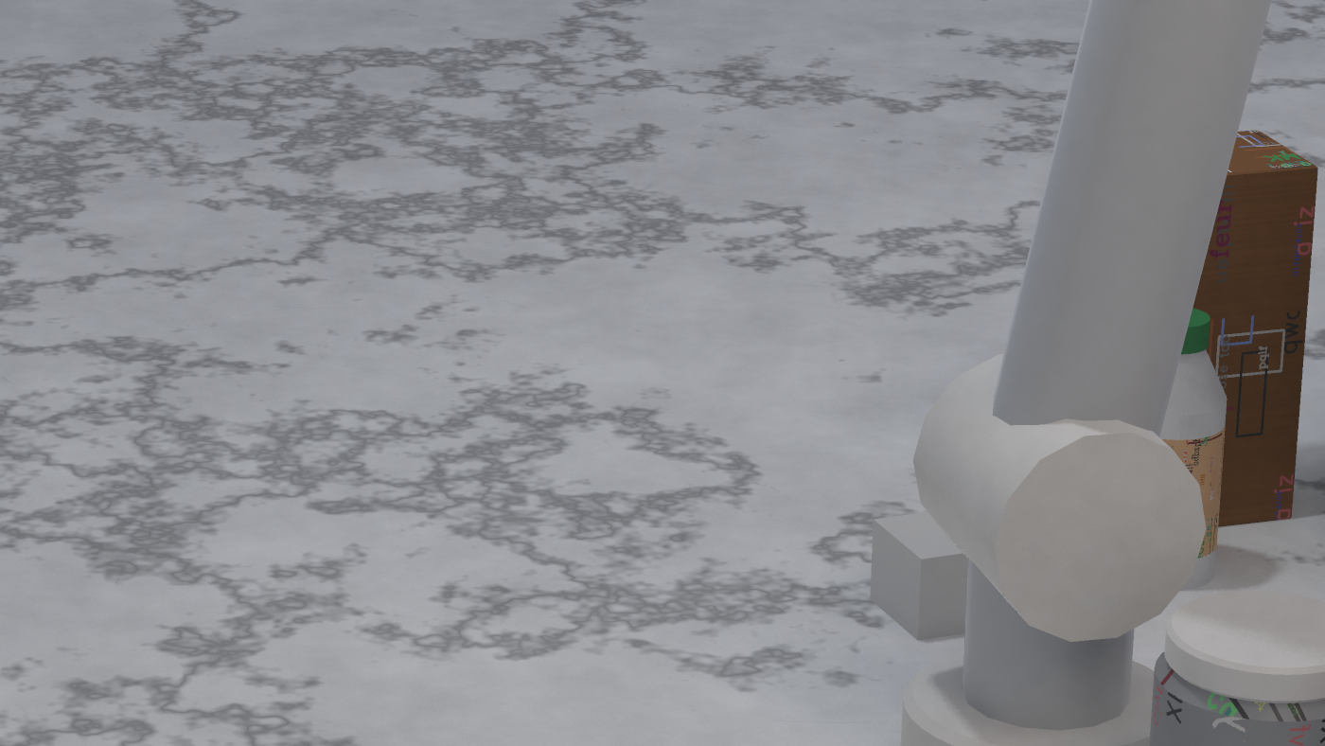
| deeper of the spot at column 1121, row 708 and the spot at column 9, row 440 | The spot at column 9, row 440. |
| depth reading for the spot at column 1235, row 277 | 6.6 feet. |
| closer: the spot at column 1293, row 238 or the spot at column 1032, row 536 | The spot at column 1032, row 536. |
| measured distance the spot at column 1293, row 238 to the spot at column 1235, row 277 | 0.1 feet. |
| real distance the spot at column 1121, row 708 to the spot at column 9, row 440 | 2.1 feet. |
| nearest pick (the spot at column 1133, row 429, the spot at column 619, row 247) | The spot at column 1133, row 429. |
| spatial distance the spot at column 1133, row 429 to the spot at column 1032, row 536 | 0.2 feet. |
